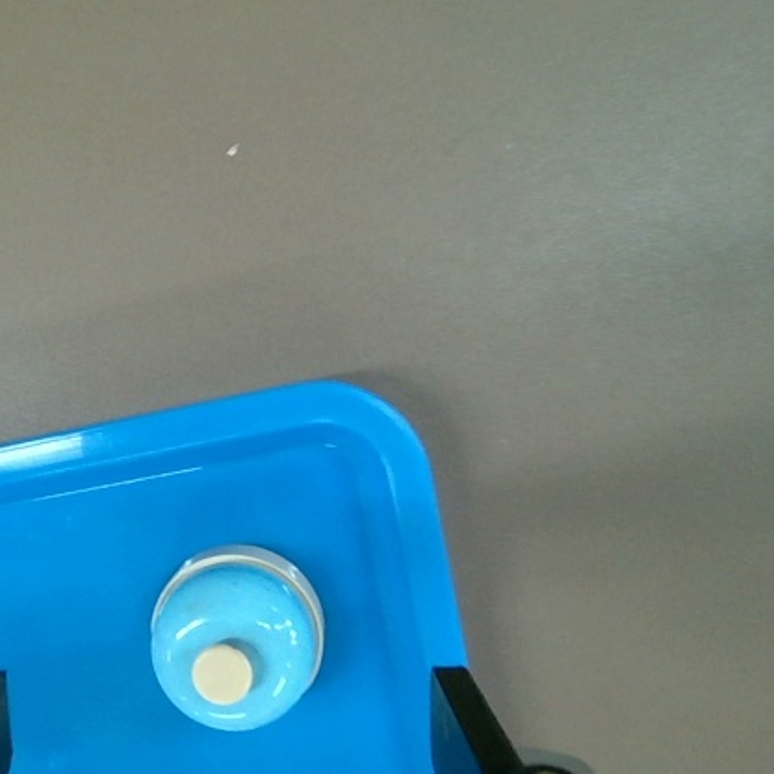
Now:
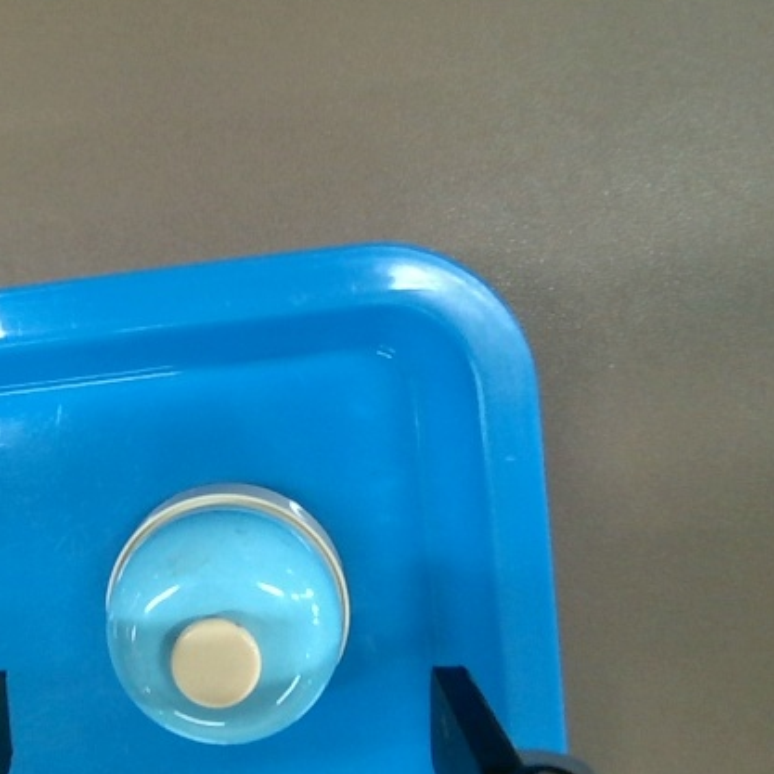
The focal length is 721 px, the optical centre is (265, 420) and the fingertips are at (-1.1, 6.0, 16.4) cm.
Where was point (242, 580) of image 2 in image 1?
[238, 617]
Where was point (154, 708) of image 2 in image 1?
[186, 707]
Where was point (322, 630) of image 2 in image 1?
[298, 647]
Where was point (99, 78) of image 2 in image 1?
[117, 267]
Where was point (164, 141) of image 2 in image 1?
[168, 308]
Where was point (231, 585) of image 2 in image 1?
[230, 621]
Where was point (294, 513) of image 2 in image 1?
[276, 564]
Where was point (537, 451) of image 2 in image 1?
[435, 516]
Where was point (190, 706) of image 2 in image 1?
[209, 705]
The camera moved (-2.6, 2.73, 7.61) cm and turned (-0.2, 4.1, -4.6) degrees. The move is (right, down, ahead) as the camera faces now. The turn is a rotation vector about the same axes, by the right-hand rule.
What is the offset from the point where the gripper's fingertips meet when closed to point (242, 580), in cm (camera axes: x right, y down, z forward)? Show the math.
Same point in image 1: (238, 617)
Lens distortion: small
With the camera's turn undone = (238, 617) rotated by (0.2, -4.1, 4.6) degrees = (170, 611)
Shift in x = 170 - 242 = -72 px
Pixels from centre = 170 - 265 = -95 px
Depth = (focal length * move right - pixels from centre * move ahead) / shift = (721 * (-2.6) - (-95) * 7.61) / (-72) = (-1874.6 - (-722.95)) / (-72) = -1151.65 / (-72) = 16.0 cm
Right of the camera = (x - centre x) * depth / focal length = (242 - 265) * 16.0 / 721 = -0.5 cm
Down from the camera = (y - centre y) * depth / focal length = (580 - 420) * 16.0 / 721 = 3.6 cm
Offset = (right, down, depth) - fingertips = (-0.5, 3.6, 16.0) - (-1.1, 6.0, 16.4) = (0.6, -2.4, -0.4) cm
Between the fingers? no
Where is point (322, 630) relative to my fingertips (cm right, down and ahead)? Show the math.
Same point in image 1: (298, 647)
Lens distortion: small
With the camera's turn undone = (298, 647) rotated by (0.2, -4.1, 4.6) degrees = (228, 644)
Shift in x = 228 - 322 = -94 px
Pixels from centre = 228 - 265 = -37 px
Depth = (focal length * move right - pixels from centre * move ahead) / shift = (721 * (-2.6) - (-37) * 7.61) / (-94) = (-1874.6 - (-281.57)) / (-94) = -1593.03 / (-94) = 16.9 cm
Right of the camera = (x - centre x) * depth / focal length = (322 - 265) * 16.9 / 721 = 1.3 cm
Down from the camera = (y - centre y) * depth / focal length = (630 - 420) * 16.9 / 721 = 4.9 cm
Offset = (right, down, depth) - fingertips = (1.3, 4.9, 16.9) - (-1.1, 6.0, 16.4) = (2.4, -1.1, 0.5) cm
Between the fingers? maybe
